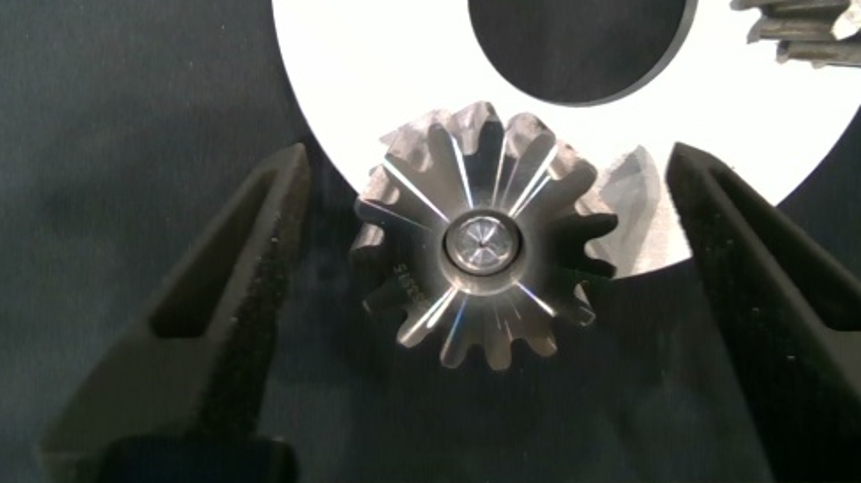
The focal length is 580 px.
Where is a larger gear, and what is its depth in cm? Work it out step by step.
Location: (479, 251)
Endpoints: (477, 344), (493, 109)
Size in the image = sqrt((493 - 477)^2 + (344 - 109)^2) = 236 px
True size ≈ 4.5 cm
Depth = focal length * true size / size in the image = 580 * 4.5 / 236 = 11.1 cm
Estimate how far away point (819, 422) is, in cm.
7.5
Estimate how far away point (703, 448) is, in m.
0.158
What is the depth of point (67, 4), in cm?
13.3
